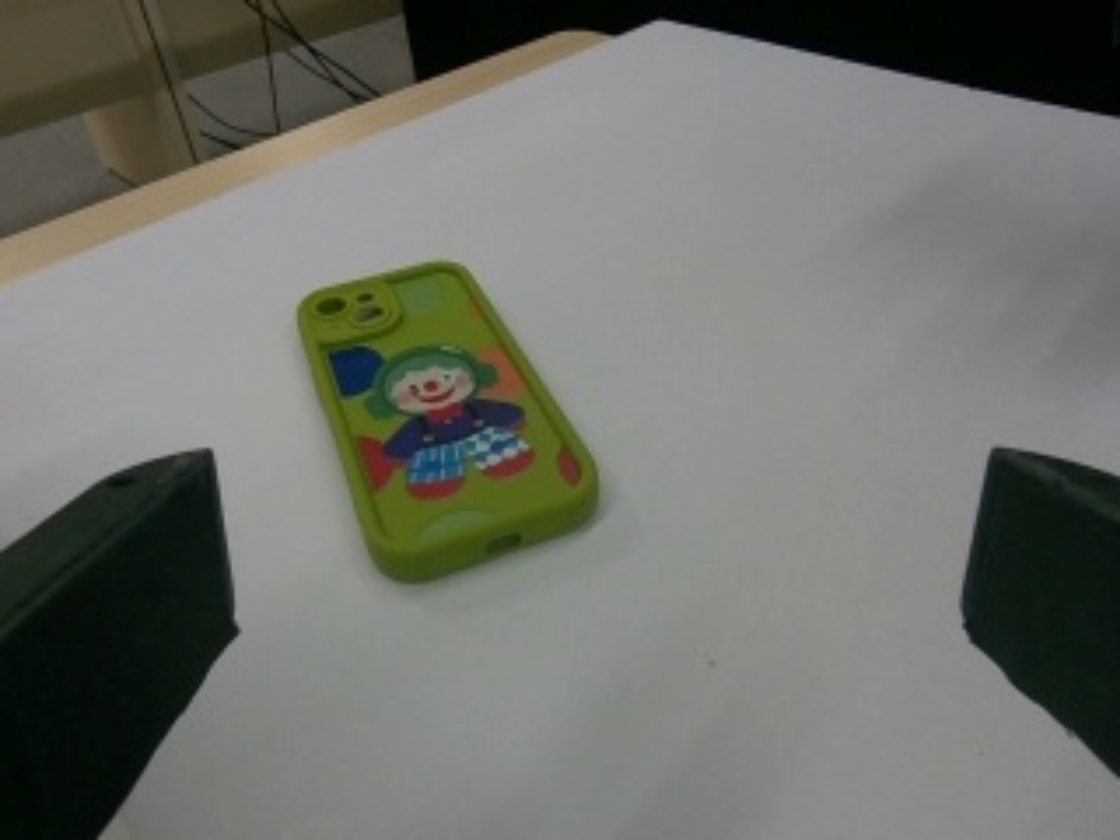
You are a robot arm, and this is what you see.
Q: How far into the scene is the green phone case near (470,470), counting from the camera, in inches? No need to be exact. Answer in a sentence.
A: Measured from the camera, the green phone case near (470,470) is 10 inches away.
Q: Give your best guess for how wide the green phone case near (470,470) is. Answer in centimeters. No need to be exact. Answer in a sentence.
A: The span of the green phone case near (470,470) from edge to edge is 8 centimeters.
